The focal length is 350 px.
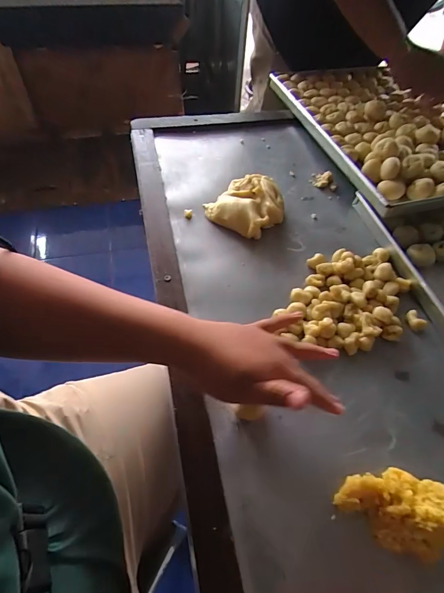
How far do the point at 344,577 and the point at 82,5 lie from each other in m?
1.956

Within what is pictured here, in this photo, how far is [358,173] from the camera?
1.862ft

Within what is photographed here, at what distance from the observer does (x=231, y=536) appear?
32.1 centimetres

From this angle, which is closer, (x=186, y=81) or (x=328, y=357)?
(x=328, y=357)

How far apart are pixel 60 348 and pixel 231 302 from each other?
22.5 cm

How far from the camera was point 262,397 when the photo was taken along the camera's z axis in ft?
1.019

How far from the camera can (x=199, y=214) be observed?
565 mm

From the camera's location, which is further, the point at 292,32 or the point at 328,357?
the point at 292,32

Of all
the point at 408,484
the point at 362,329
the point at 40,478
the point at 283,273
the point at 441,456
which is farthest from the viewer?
the point at 283,273

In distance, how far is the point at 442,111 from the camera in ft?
2.349

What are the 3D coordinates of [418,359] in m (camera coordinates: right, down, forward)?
(0.249, 0.079, 0.439)

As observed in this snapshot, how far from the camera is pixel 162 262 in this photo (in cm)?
47.8

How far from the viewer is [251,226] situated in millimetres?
516

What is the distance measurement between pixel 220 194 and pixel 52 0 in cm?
150.8

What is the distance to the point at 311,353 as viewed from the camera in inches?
14.85

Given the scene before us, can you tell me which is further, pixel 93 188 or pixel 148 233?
pixel 93 188

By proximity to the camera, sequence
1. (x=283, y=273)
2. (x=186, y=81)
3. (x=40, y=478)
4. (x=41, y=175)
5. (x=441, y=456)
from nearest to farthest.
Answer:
(x=40, y=478)
(x=441, y=456)
(x=283, y=273)
(x=41, y=175)
(x=186, y=81)

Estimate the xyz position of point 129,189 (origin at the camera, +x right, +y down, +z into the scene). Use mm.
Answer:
(-419, -487, 1572)

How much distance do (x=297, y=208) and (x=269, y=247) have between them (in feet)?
0.332

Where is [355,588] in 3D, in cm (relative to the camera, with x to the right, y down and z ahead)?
(12.0, 26.1, 31.0)

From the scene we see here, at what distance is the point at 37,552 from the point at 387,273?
49.1cm

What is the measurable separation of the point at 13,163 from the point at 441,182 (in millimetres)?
1697

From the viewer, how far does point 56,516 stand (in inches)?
10.20
